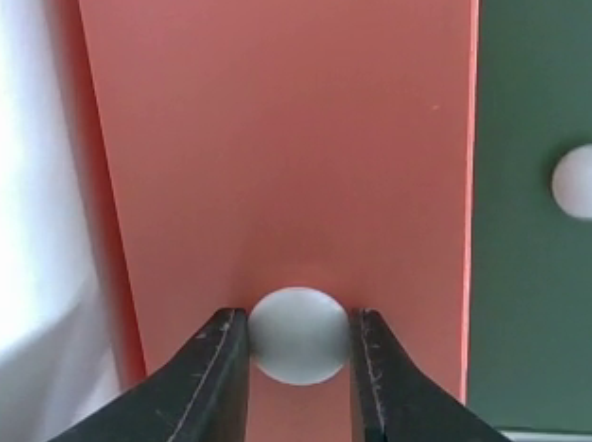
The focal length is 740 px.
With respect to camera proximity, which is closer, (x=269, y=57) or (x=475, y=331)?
(x=269, y=57)

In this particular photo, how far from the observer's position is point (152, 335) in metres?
0.157

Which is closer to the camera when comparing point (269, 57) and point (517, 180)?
point (269, 57)

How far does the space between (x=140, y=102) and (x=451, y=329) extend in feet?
0.244

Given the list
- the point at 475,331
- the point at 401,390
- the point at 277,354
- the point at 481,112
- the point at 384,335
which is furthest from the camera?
the point at 475,331

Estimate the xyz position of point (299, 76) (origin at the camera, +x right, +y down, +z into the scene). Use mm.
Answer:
(1, -25, 130)

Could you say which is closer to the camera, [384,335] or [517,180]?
[384,335]

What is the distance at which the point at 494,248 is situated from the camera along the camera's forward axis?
22.8 cm

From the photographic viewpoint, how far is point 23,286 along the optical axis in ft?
0.404

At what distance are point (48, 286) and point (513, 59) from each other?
14.1 centimetres

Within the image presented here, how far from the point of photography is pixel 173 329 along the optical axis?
6.13 inches

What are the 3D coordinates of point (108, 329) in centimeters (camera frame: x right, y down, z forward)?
(-3.9, 2.3, 15.5)

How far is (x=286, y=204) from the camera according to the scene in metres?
0.140

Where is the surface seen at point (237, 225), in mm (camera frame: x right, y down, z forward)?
(-11, 1, 144)

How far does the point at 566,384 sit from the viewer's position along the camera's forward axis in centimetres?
24.3

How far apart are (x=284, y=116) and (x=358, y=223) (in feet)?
0.081

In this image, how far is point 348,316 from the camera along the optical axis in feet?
0.481

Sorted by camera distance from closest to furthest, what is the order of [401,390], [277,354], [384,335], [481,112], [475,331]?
1. [401,390]
2. [384,335]
3. [277,354]
4. [481,112]
5. [475,331]

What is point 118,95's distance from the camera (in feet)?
0.449

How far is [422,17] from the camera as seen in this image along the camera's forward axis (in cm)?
12.3

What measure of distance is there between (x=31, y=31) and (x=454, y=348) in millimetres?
99

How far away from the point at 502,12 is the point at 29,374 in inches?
6.02

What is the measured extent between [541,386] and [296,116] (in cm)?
15.8
